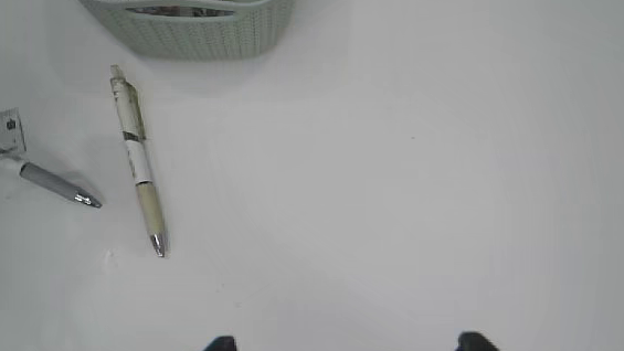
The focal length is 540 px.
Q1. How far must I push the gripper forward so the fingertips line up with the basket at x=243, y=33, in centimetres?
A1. 30.2 centimetres.

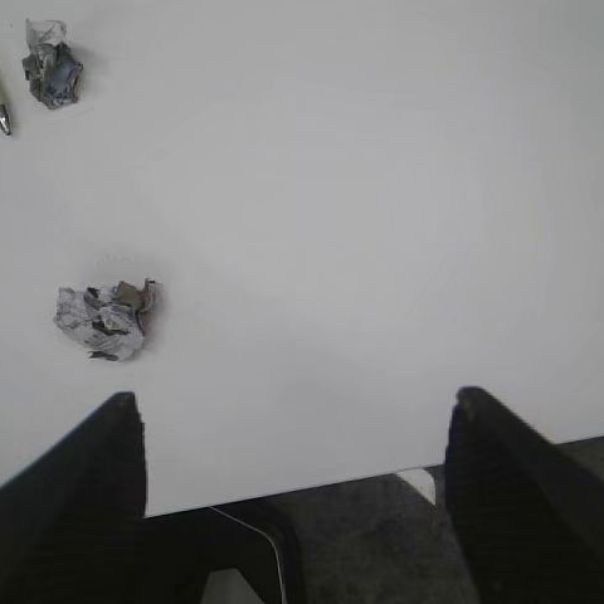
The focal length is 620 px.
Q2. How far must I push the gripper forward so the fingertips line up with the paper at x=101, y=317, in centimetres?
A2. 17.8 centimetres.

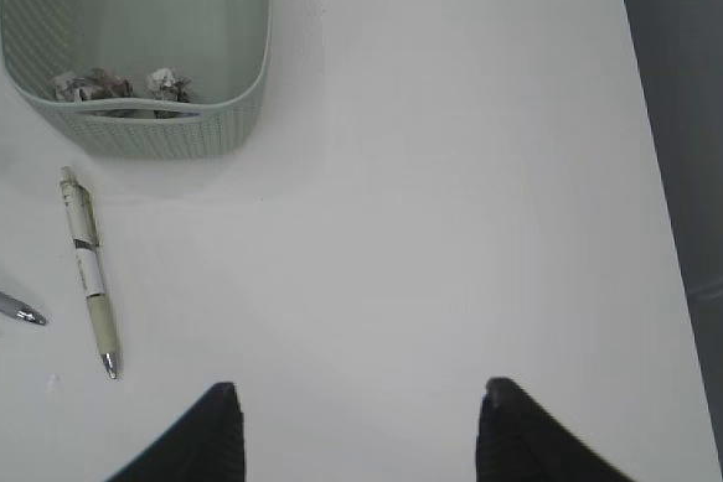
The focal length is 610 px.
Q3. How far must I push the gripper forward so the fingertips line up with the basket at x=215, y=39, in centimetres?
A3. 40.5 centimetres.

